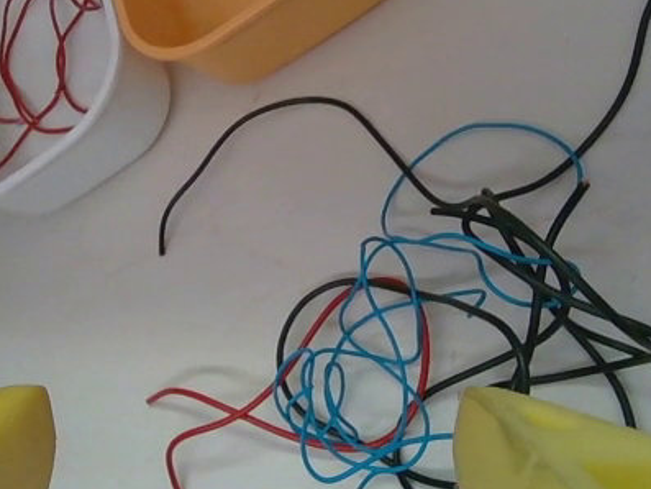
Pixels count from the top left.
(1) Please verify whether the lens is less than 8 inches from pixel (4, 110). Return a boolean.
Solution: False
(2) how far away is pixel (115, 317) from pixel (81, 71)
A rough figure will do.
Solution: About 7 inches.
(3) Say how much deeper pixel (81, 71) sits than pixel (509, 327). A rough figure will do.
Solution: About 6 inches.
(4) What's the z-distance of pixel (230, 411) from the camera? A rough figure will do.
Solution: About 12 inches.
(5) In this image, is pixel (115, 317) over 6 inches away from the camera? Return a boolean.
Solution: True
(6) camera to pixel (371, 412) distance pls
A rough figure will do.
Solution: About 12 inches.
(7) Looking at this photo, what's the depth of pixel (318, 394)? A rough figure will do.
Solution: About 12 inches.
(8) How much is the distance from pixel (230, 411) to pixel (371, 412)? A rough figure will do.
Solution: About 3 inches.
